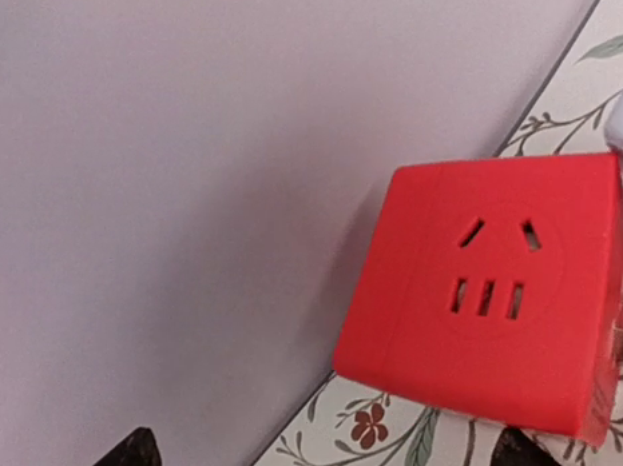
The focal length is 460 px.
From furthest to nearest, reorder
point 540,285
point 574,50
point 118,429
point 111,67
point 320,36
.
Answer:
point 574,50, point 118,429, point 320,36, point 111,67, point 540,285

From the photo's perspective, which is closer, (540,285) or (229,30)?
(540,285)

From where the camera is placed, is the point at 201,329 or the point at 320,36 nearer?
the point at 320,36

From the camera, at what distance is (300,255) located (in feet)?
0.494

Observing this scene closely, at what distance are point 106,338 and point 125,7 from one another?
94 mm

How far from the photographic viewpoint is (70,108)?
0.098m

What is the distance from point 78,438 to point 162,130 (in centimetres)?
11.1

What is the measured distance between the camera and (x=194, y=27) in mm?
104

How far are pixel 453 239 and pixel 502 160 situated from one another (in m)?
0.021

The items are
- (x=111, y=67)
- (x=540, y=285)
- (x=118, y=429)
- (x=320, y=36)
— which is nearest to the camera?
(x=540, y=285)

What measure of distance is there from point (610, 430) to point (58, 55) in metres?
0.174

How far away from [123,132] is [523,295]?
99 mm

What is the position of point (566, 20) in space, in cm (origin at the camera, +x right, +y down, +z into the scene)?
(11.5, -9.6, 16.9)

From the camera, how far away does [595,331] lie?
0.219ft

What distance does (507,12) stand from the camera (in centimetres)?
15.2

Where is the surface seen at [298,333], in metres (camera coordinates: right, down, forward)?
(-0.005, 0.037, 0.165)

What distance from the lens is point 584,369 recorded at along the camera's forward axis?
0.065 m

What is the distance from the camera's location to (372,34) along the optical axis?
0.129 meters

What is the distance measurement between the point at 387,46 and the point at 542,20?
0.086 m

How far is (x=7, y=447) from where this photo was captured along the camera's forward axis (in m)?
0.122

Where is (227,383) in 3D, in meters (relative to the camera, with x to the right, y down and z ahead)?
(-0.031, 0.055, 0.158)

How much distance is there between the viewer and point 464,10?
0.142 m

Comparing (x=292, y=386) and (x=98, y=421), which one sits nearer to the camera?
(x=98, y=421)
